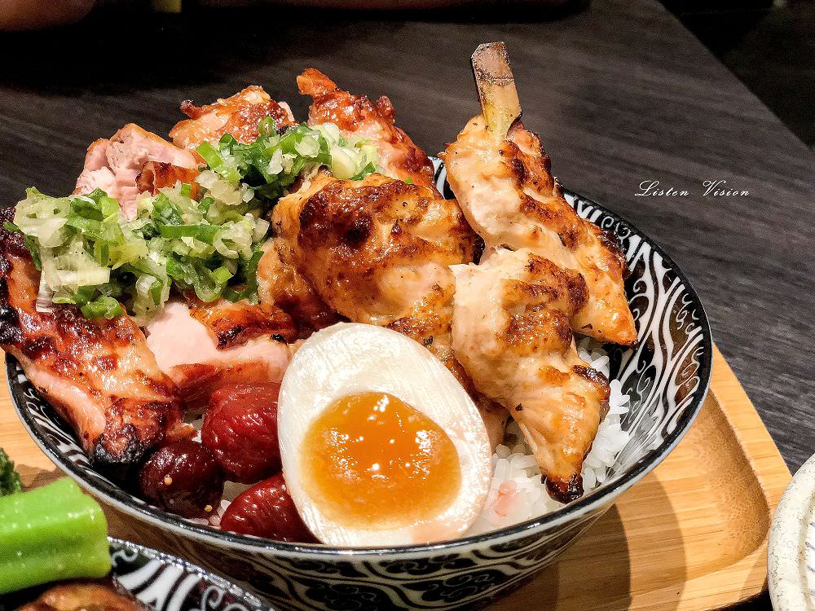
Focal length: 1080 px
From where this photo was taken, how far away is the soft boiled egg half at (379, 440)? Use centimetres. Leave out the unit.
23.8
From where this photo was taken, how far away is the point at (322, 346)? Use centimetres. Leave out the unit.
25.0
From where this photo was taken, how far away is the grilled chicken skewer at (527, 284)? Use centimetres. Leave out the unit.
25.5
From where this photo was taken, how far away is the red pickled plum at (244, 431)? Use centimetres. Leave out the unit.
24.5
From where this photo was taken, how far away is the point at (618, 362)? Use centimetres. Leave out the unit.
29.2
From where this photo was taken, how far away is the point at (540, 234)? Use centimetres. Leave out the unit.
27.1
